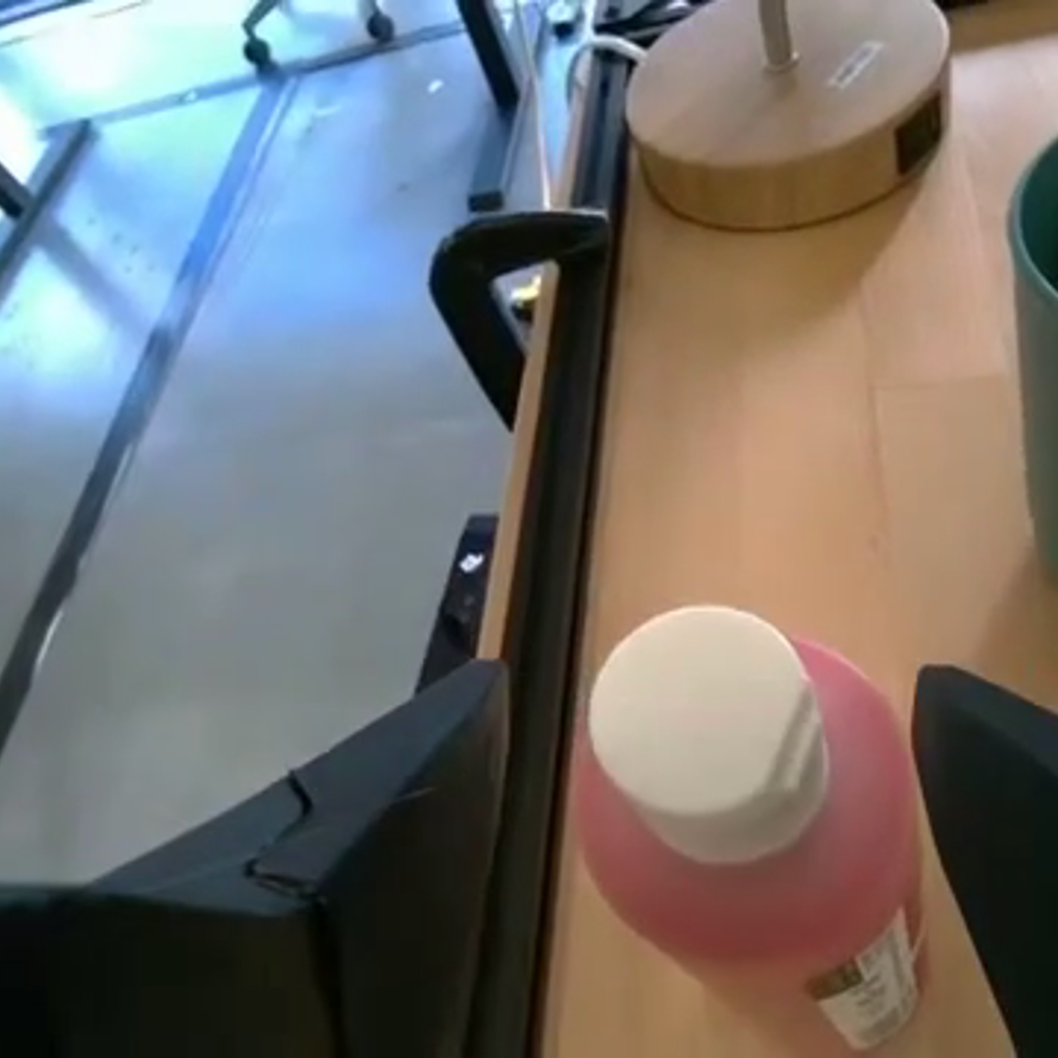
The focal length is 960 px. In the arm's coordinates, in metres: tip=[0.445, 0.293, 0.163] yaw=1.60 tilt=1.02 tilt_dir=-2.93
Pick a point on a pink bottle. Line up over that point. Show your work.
Pink bottle: pixel (736, 794)
Going straight down, the gripper lands at: (713, 716)
Offset right in the picture: about 0.002 m
Offset up in the picture: about -0.010 m
Picture right, in the arm's axes = (cos(yaw), sin(yaw)) = (cos(1.60), sin(1.60)) = (-0.029, 1.000)
Picture up, in the arm's axes = (-sin(yaw), cos(yaw)) = (-1.000, -0.029)
Move = offset right * picture right + offset up * picture up = 0.002 * (-0.029, 1.000) + (-0.010) * (-1.000, -0.029) = (0.010, 0.002) m
Goal = tip + move = (0.445, 0.293) + (0.010, 0.002) = (0.455, 0.295) m
Distance to move = sqrt(0.010^2 + 0.002^2) = 0.010 m
Lined up already (within 0.02 m)? 0.010 < 0.02, so yes
